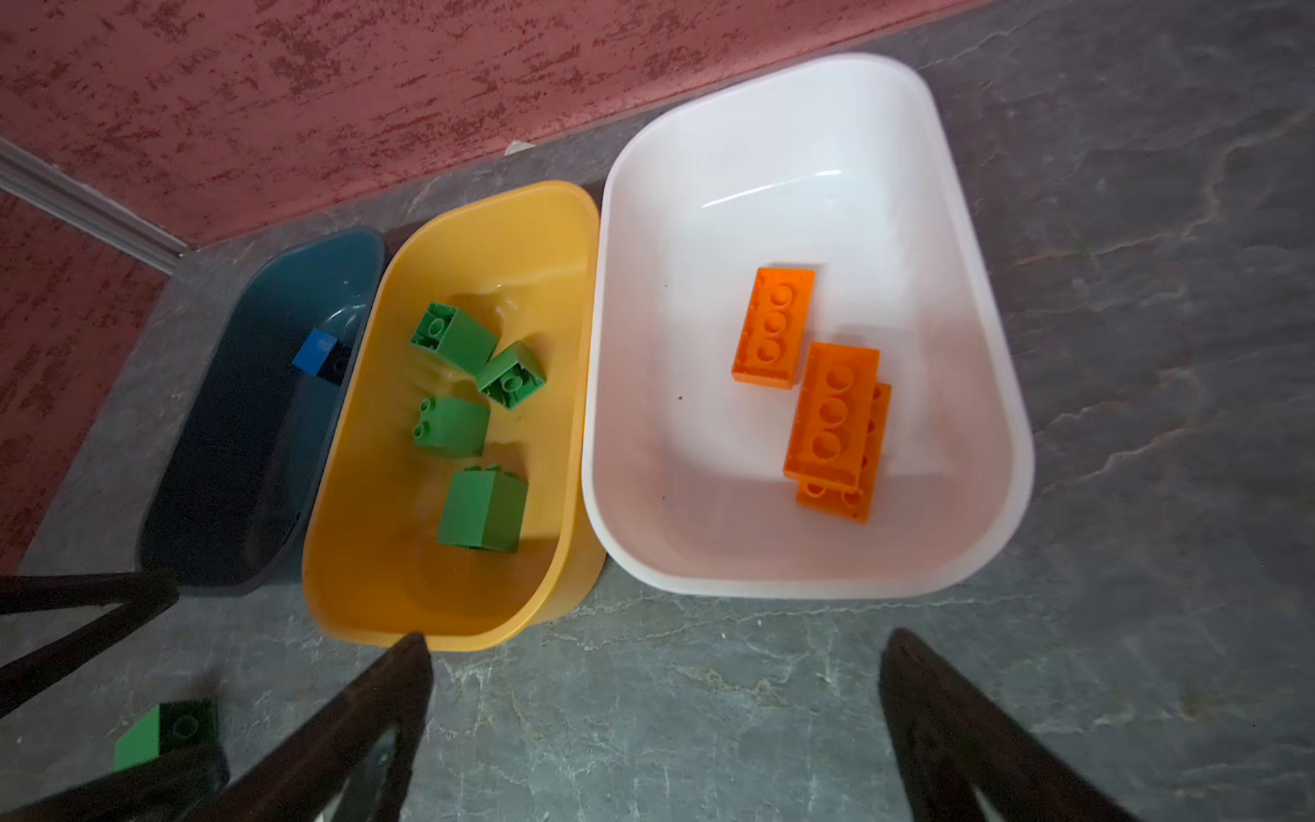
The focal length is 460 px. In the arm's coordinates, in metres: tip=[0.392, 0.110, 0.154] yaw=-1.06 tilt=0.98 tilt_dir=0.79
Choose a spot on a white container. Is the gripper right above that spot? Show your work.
White container: pixel (801, 169)
Where the gripper would land: (762, 649)
Error right in the image ~ 0.056 m
Error up in the image ~ 0.245 m
Image right, in the arm's axes = (cos(yaw), sin(yaw)) = (cos(-1.06), sin(-1.06)) = (0.489, -0.872)
Image up, in the arm's axes = (-sin(yaw), cos(yaw)) = (0.872, 0.489)
Move = error right * image right + error up * image up = 0.056 * (0.489, -0.872) + 0.245 * (0.872, 0.489) = (0.241, 0.071) m
Goal = tip + move = (0.392, 0.110) + (0.241, 0.071) = (0.633, 0.181) m
Distance to move = sqrt(0.241**2 + 0.071**2) = 0.251 m
Lined up (within 0.02 m)? 0.251 >= 0.02, so no
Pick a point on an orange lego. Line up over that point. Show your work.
Orange lego: pixel (783, 286)
Where the gripper would land: (762, 649)
Error right in the image ~ 0.034 m
Error up in the image ~ 0.167 m
Image right, in the arm's axes = (cos(yaw), sin(yaw)) = (cos(-1.06), sin(-1.06)) = (0.489, -0.872)
Image up, in the arm's axes = (-sin(yaw), cos(yaw)) = (0.872, 0.489)
Move = error right * image right + error up * image up = 0.034 * (0.489, -0.872) + 0.167 * (0.872, 0.489) = (0.162, 0.052) m
Goal = tip + move = (0.392, 0.110) + (0.162, 0.052) = (0.554, 0.162) m
Distance to move = sqrt(0.162**2 + 0.052**2) = 0.170 m
Lined up before the move (within 0.02 m)? 0.170 >= 0.02, so no
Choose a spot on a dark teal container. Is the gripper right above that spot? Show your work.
Dark teal container: pixel (240, 483)
Where the gripper would land: (762, 649)
Error right in the image ~ -0.382 m
Error up in the image ~ 0.108 m
Image right, in the arm's axes = (cos(yaw), sin(yaw)) = (cos(-1.06), sin(-1.06)) = (0.489, -0.872)
Image up, in the arm's axes = (-sin(yaw), cos(yaw)) = (0.872, 0.489)
Move = error right * image right + error up * image up = -0.382 * (0.489, -0.872) + 0.108 * (0.872, 0.489) = (-0.093, 0.386) m
Goal = tip + move = (0.392, 0.110) + (-0.093, 0.386) = (0.299, 0.496) m
Distance to move = sqrt((-0.093)**2 + 0.386**2) = 0.397 m
Lined up (within 0.02 m)? 0.397 >= 0.02, so no
